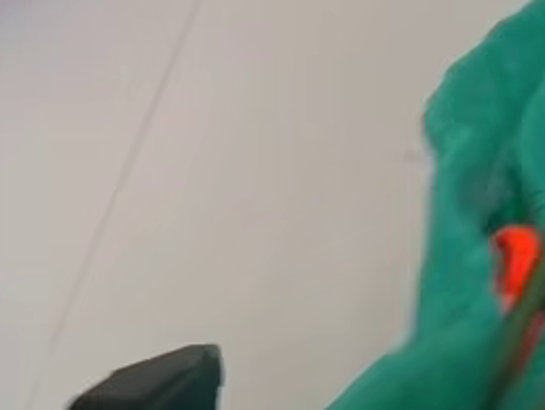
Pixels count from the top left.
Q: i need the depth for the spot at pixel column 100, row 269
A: 0.321 metres.
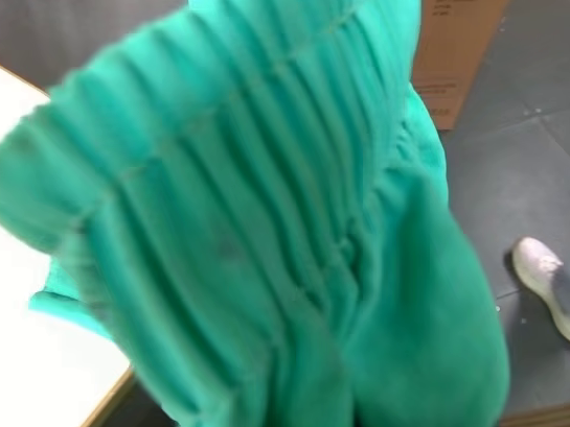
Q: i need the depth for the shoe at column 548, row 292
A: 0.858 metres.
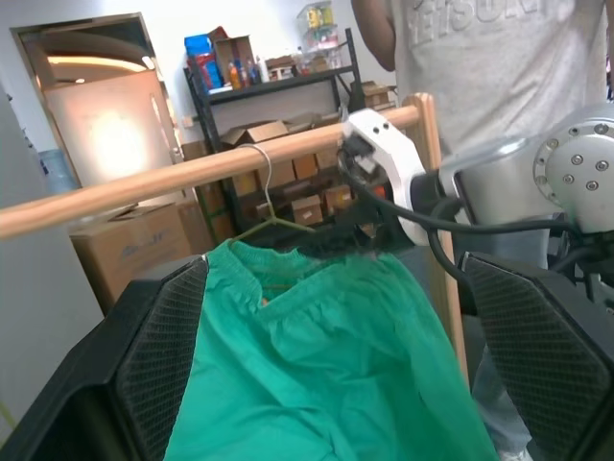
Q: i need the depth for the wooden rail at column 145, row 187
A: 0.390 metres.
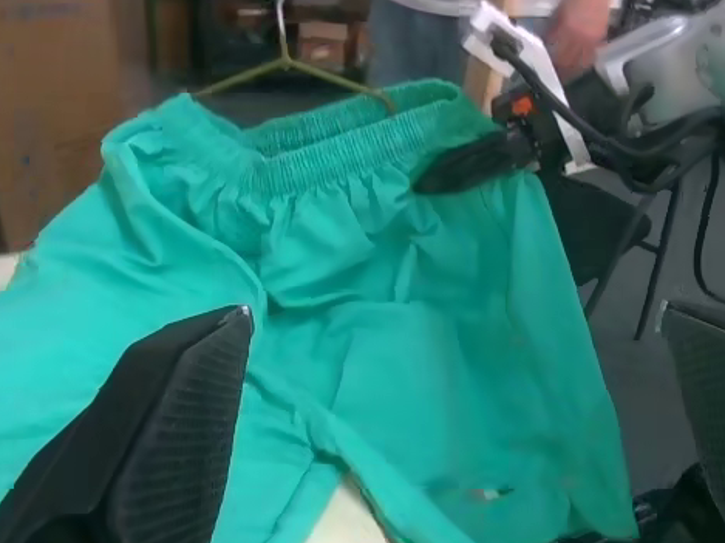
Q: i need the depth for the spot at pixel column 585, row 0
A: 0.875 metres.
